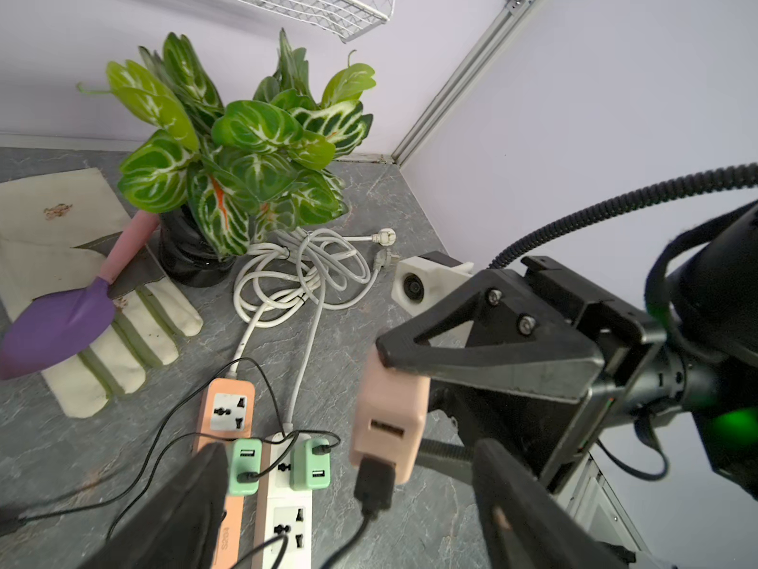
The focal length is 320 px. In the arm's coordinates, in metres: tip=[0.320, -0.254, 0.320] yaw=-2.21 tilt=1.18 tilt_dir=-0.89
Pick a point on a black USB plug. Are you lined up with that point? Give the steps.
Black USB plug: pixel (373, 484)
Going straight down, the gripper lands at: (186, 511)
Gap right in the image ≈ 0.019 m
Gap up in the image ≈ -0.003 m
Image right, in the arm's axes = (cos(yaw), sin(yaw)) = (cos(-2.21), sin(-2.21)) = (-0.597, -0.803)
Image up, in the arm's axes = (-sin(yaw), cos(yaw)) = (0.803, -0.597)
Move = gap right × image right + gap up × image up = 0.019 × (-0.597, -0.803) + (-0.003) × (0.803, -0.597) = (-0.014, -0.013) m
Goal = tip + move = (0.320, -0.254) + (-0.014, -0.013) = (0.306, -0.267) m
Length of the move = √((-0.014)² + (-0.013)²) = 0.019 m
Lined up (within 0.02 m)? 0.019 < 0.02, so yes
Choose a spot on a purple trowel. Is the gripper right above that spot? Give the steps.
Purple trowel: pixel (56, 328)
Going straight down, the gripper lands at: (186, 511)
Gap right in the image ≈ -0.154 m
Gap up in the image ≈ 0.132 m
Image right, in the arm's axes = (cos(yaw), sin(yaw)) = (cos(-2.21), sin(-2.21)) = (-0.597, -0.803)
Image up, in the arm's axes = (-sin(yaw), cos(yaw)) = (0.803, -0.597)
Move = gap right × image right + gap up × image up = -0.154 × (-0.597, -0.803) + 0.132 × (0.803, -0.597) = (0.198, 0.045) m
Goal = tip + move = (0.320, -0.254) + (0.198, 0.045) = (0.518, -0.209) m
Length of the move = √(0.198² + 0.045²) = 0.203 m
Lined up (within 0.02 m)? 0.203 ≥ 0.02, so no
